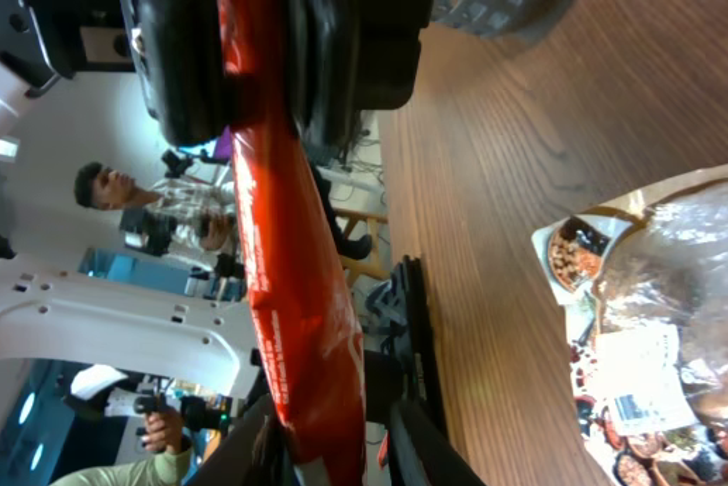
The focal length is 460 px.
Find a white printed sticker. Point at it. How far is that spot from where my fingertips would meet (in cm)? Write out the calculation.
Where the fingertips would meet: pixel (340, 419), depth ≈ 9.5 cm
White printed sticker: pixel (637, 352), depth ≈ 21.8 cm
Ahead = object depth - fingertip depth = 21.8 - 9.5 = 12.3 cm
Right of the fingertips ≈ 14.2 cm
Down from the fingertips ≈ 1.4 cm
Distance = √(ahead² + right² + down²) = √(12.3² + 14.2² + 1.4²) = 18.8 cm
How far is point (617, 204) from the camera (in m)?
0.26
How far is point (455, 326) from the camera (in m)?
0.42
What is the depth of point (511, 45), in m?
0.46
